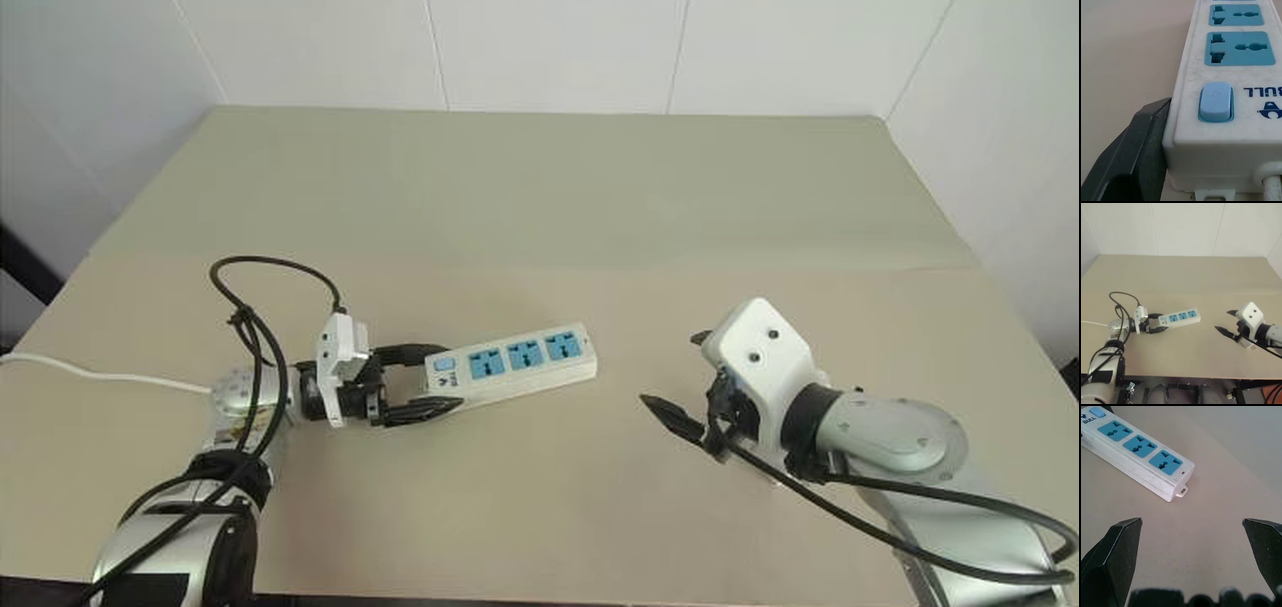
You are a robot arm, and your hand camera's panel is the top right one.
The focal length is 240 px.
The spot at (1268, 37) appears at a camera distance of 12.1 cm.
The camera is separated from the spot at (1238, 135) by 7.8 cm.
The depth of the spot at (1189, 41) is 12.9 cm.
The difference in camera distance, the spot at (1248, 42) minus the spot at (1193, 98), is 2.5 cm.
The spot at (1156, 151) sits 7.7 cm from the camera.
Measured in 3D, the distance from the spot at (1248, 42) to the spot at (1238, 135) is 6.0 cm.
